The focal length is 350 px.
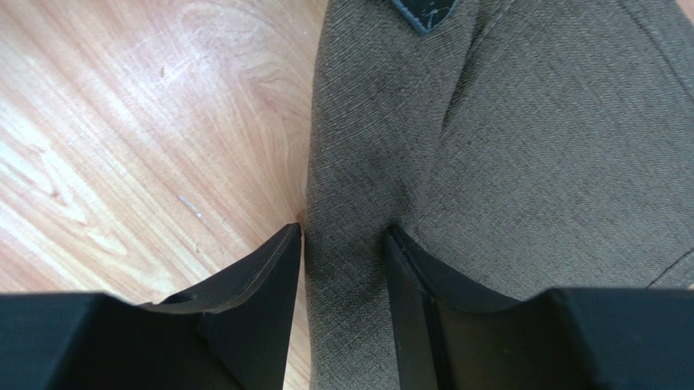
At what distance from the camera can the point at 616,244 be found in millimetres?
176

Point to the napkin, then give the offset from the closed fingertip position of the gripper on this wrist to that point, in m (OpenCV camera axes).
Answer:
[529,138], offset (0.083, -0.042, 0.003)

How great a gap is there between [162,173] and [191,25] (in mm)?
58

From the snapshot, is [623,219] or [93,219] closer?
[93,219]

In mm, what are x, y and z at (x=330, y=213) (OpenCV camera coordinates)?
(-5, 8, 142)

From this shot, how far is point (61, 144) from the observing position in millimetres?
134

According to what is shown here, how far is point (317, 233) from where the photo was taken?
5.68 inches

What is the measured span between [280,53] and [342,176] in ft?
0.17

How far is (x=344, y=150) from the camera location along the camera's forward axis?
0.14 metres

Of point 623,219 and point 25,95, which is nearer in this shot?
point 25,95

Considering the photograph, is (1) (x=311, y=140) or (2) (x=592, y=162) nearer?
(1) (x=311, y=140)

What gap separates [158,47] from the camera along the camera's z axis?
0.420 feet

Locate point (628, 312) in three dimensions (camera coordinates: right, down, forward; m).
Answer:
(0.027, 0.011, 0.033)

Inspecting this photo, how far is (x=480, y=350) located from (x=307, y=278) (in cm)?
11.8

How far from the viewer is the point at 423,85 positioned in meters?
0.14

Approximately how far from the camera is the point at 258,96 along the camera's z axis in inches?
5.40

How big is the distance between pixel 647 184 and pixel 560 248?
0.166ft

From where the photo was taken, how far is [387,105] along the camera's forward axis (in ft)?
0.44
